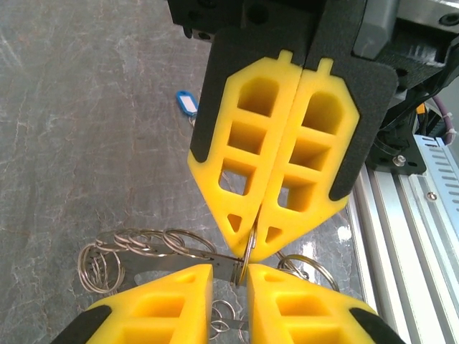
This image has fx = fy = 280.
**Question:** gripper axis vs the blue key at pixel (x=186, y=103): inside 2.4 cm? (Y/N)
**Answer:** N

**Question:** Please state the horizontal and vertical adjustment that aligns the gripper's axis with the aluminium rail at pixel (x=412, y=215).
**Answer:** 19.4 cm right and 9.8 cm down

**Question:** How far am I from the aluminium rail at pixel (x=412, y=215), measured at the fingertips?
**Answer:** 28.3 cm

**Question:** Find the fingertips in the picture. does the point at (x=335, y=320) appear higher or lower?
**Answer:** lower

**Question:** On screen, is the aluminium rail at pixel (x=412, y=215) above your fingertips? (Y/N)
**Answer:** Y

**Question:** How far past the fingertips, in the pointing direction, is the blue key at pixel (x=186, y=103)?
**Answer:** 28.3 cm

